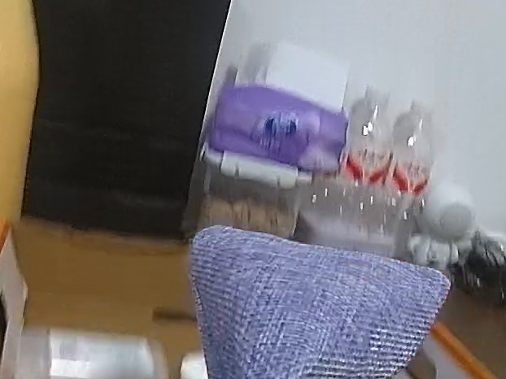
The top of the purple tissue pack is 7.2 inches above the work surface.
